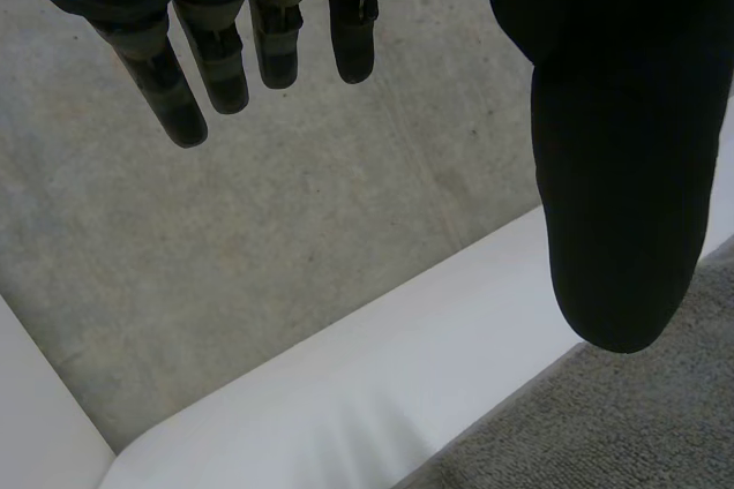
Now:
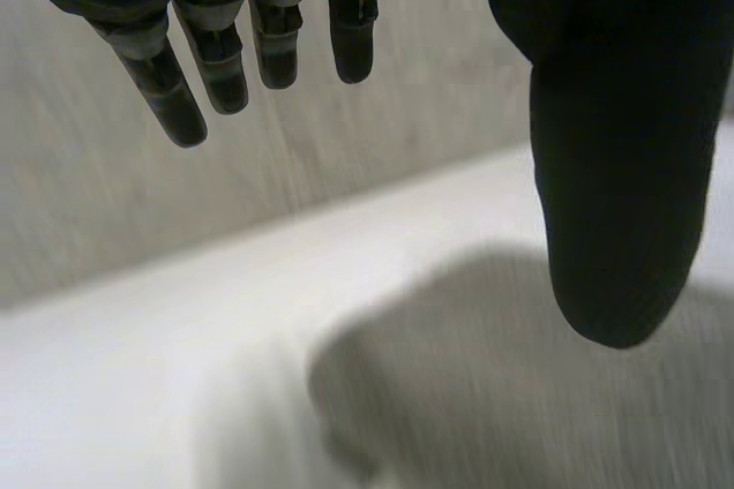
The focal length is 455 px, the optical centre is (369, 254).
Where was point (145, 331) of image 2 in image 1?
[369, 374]
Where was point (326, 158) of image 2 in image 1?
[474, 187]
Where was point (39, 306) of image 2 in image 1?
[246, 376]
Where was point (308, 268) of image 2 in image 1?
[506, 287]
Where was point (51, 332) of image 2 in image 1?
[273, 394]
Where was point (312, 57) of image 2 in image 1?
[444, 95]
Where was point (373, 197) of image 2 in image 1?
[528, 215]
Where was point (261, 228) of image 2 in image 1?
[426, 268]
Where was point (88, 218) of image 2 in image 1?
[274, 287]
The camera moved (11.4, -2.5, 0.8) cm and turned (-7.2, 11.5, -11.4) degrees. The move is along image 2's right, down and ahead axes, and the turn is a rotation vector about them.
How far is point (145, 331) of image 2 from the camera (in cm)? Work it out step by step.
Match in image 1: (369, 374)
Lens distortion: small
Corrected for the turn = (369, 374) rotated by (7.2, -11.5, 11.4) degrees = (260, 305)
Shift in x = 260 - 145 = 115 px
Pixels from centre = 260 - 369 = -109 px
Depth = (focal length * move right - pixels from centre * move ahead) / shift = (455 * 11.4 - (-109) * 0.8) / 115 = (5187 - (-87.2)) / 115 = 5274.2 / 115 = 45.9 cm
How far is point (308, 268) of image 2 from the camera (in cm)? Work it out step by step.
Match in image 1: (506, 287)
Lens distortion: small
Corrected for the turn = (506, 287) rotated by (7.2, -11.5, 11.4) degrees = (408, 246)
Shift in x = 408 - 308 = 100 px
Pixels from centre = 408 - 369 = 39 px
Depth = (focal length * move right - pixels from centre * move ahead) / shift = (455 * 11.4 - 39 * 0.8) / 100 = (5187 - 31.2) / 100 = 5155.8 / 100 = 51.6 cm
